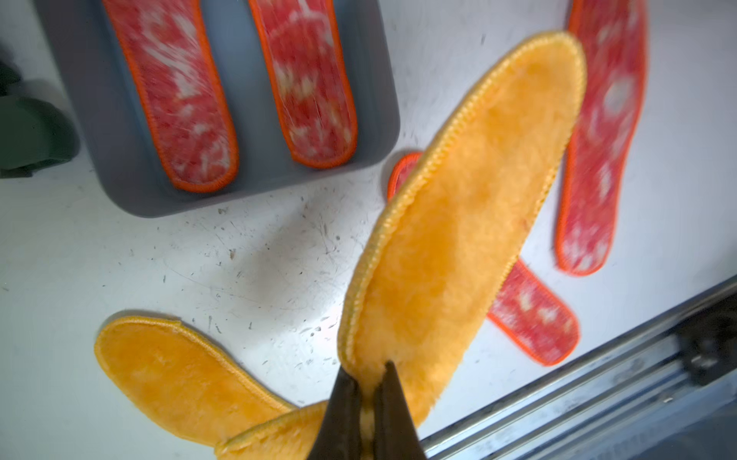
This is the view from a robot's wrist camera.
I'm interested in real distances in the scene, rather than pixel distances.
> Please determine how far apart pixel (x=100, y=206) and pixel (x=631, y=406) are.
About 52.3 cm.
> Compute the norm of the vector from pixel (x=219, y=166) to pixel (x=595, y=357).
About 38.7 cm.
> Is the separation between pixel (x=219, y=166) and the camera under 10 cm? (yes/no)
No.
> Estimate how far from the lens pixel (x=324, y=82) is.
About 18.8 cm.
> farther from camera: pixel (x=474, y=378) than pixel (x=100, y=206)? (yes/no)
Yes.
